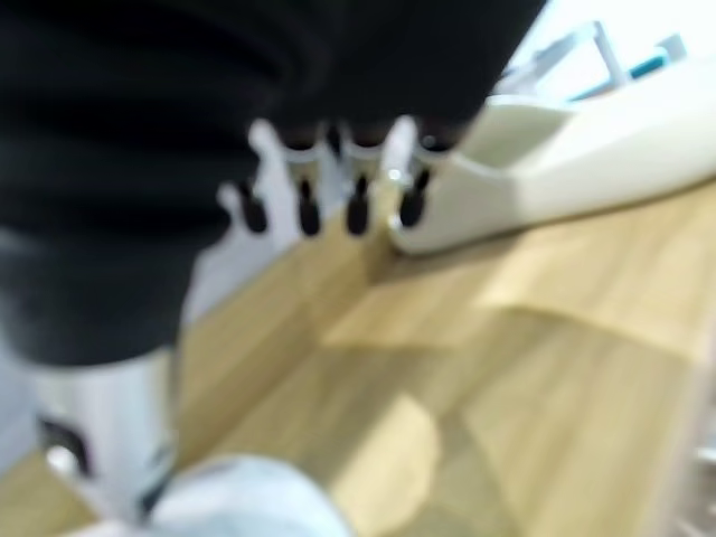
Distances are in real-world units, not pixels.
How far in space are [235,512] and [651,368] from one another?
0.134 metres

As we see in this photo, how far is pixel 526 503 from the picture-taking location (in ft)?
0.313

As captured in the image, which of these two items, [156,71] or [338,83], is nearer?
[156,71]

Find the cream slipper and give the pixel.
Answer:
[559, 167]

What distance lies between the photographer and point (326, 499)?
0.411ft

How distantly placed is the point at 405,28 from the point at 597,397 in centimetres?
11.4

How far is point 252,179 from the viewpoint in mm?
67

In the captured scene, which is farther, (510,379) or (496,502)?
(510,379)

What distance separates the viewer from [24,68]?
4.2 centimetres

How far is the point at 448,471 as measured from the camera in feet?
0.389

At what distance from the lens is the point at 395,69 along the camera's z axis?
7.3cm

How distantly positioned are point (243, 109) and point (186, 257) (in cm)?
2.7

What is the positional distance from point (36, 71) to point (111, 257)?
2.5 cm

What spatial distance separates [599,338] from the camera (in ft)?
0.418

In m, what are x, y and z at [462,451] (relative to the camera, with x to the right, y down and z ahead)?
(0.042, 0.057, 0.121)

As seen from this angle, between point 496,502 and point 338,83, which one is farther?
point 496,502

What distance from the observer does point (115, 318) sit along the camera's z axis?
0.061 meters

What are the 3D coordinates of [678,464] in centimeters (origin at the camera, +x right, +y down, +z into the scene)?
(8.0, 4.2, 8.2)
